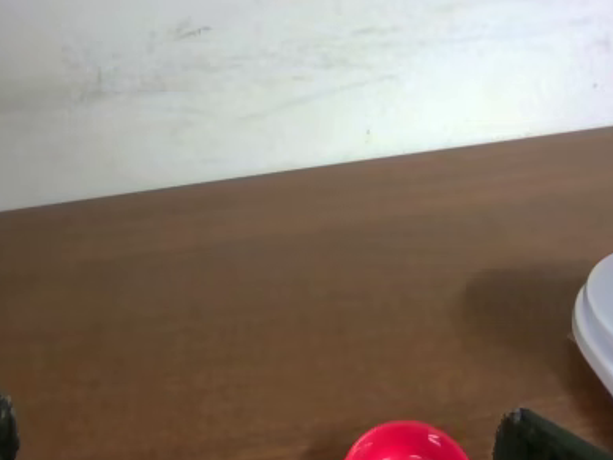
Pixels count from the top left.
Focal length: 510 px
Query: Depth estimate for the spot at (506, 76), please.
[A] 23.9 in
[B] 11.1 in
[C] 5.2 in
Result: [A] 23.9 in
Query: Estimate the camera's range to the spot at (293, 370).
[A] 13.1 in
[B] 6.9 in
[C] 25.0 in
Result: [A] 13.1 in
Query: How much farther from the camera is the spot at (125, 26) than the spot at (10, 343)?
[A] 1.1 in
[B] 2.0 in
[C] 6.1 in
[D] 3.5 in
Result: [C] 6.1 in
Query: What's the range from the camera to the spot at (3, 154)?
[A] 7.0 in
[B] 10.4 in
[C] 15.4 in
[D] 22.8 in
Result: [D] 22.8 in
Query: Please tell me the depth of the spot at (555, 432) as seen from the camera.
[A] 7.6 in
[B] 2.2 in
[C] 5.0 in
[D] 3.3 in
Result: [D] 3.3 in
